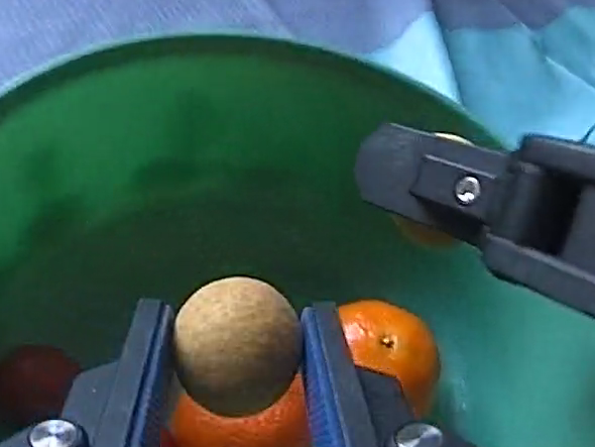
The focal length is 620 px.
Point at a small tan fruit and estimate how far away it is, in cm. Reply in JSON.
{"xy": [239, 345], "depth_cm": 10.9}
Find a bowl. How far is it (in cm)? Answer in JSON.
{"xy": [154, 168], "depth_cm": 22.6}
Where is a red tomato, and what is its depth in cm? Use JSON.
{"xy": [31, 381], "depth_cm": 16.8}
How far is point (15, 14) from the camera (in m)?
0.30
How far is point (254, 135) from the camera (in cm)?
22.8
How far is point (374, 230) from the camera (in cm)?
23.5
